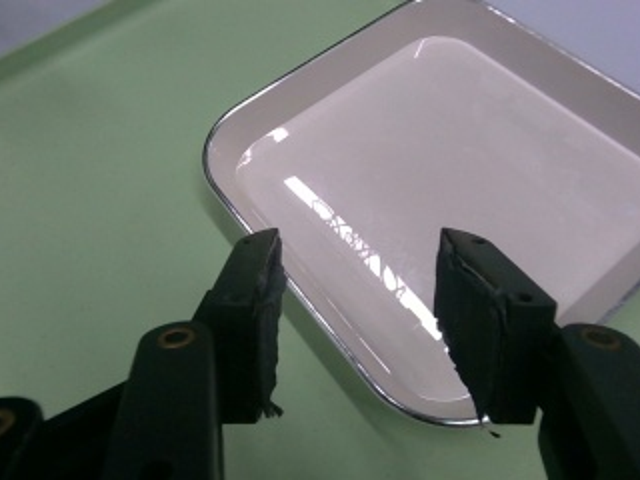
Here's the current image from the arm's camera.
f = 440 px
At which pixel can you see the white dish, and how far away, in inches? [461, 159], 7.2 in
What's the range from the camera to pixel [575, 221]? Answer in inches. 6.5 in
